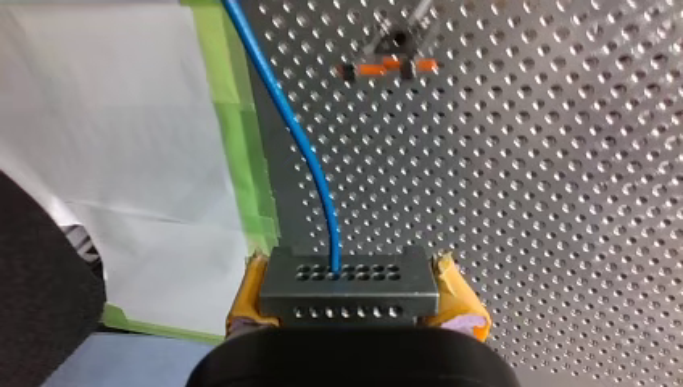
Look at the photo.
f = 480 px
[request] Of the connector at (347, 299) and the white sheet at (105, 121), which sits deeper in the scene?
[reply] The white sheet
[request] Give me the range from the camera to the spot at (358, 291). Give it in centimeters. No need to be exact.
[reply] 12 centimeters
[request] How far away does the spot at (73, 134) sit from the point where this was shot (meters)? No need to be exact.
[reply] 0.53 meters
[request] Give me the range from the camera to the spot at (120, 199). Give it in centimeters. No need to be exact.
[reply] 58 centimeters
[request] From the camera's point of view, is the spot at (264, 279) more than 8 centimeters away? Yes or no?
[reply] Yes
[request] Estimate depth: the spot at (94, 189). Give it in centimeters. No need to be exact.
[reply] 59 centimeters
